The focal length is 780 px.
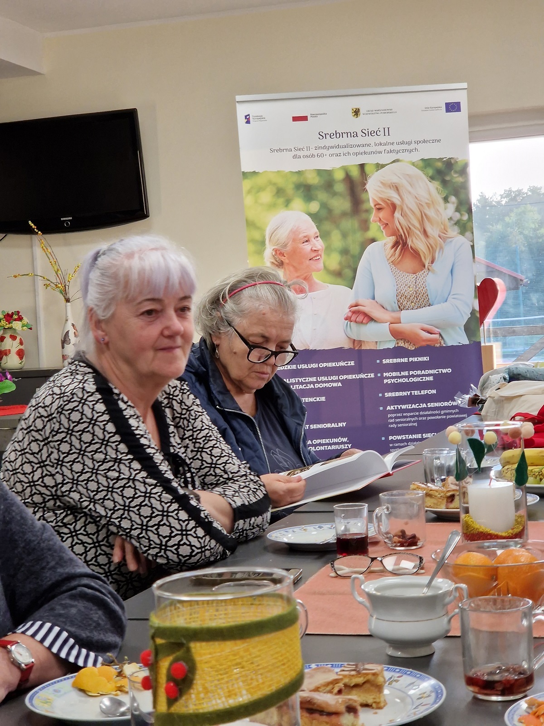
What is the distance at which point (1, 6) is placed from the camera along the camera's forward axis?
4488mm

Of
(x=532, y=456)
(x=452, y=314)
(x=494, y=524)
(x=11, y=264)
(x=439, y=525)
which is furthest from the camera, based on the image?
(x=11, y=264)

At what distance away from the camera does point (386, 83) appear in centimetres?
457

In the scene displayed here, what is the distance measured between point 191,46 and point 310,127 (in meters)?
0.99

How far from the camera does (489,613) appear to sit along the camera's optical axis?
28.7 inches

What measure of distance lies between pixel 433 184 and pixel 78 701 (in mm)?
3975

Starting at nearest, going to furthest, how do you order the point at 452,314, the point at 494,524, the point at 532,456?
the point at 494,524 < the point at 532,456 < the point at 452,314

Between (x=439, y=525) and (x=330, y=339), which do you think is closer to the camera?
(x=439, y=525)

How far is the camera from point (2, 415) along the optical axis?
4043 millimetres

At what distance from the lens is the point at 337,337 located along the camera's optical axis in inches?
174

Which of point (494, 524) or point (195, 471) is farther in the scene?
point (195, 471)

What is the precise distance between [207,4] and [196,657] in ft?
15.5

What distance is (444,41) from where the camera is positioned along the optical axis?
452 centimetres

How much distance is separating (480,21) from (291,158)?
136 cm

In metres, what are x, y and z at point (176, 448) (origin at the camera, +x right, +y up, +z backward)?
(-0.20, -0.18, -1.67)

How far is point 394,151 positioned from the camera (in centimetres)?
440

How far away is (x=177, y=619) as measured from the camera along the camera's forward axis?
1.58ft

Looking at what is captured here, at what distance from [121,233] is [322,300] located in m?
1.42

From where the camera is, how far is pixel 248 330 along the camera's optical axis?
2.37 meters

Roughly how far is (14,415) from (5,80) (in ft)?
7.82

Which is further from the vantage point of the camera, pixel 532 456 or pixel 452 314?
pixel 452 314

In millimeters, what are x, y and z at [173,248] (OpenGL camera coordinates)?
(-201, 233, -1584)

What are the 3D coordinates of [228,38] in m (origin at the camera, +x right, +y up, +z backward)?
(-0.26, 1.97, -4.71)
